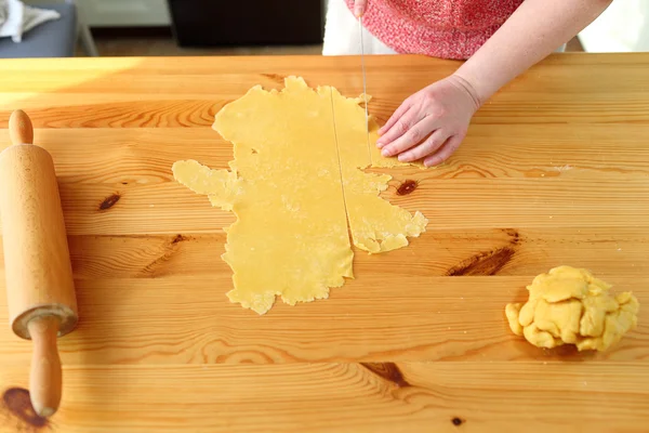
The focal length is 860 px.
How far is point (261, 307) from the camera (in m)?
1.08
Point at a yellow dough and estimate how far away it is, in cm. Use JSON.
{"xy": [297, 194], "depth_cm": 118.1}
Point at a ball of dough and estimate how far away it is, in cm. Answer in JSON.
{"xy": [572, 311], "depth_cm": 102.4}
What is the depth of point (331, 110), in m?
1.29
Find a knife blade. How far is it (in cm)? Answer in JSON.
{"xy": [365, 84], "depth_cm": 132.5}
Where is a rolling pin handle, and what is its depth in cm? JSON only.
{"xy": [44, 366], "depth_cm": 97.5}
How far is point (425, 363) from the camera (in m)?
1.04
